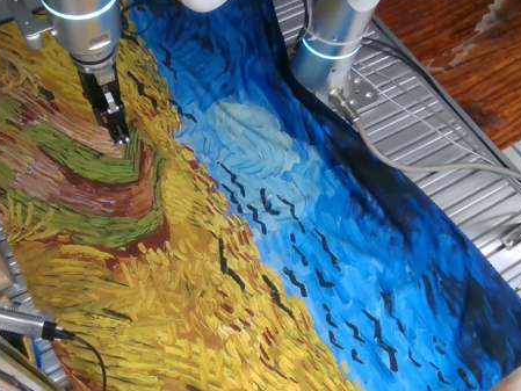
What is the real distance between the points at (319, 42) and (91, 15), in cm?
53.8
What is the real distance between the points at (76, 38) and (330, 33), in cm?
53.0
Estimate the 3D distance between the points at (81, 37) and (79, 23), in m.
0.026
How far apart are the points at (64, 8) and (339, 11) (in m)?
0.535
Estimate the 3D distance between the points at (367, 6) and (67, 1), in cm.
57.0
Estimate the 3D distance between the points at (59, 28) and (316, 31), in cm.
54.3
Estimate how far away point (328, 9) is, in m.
0.987
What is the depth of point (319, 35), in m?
1.043
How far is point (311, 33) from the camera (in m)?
1.057
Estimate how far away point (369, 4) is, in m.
0.963
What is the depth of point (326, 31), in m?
1.026
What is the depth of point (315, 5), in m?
1.016
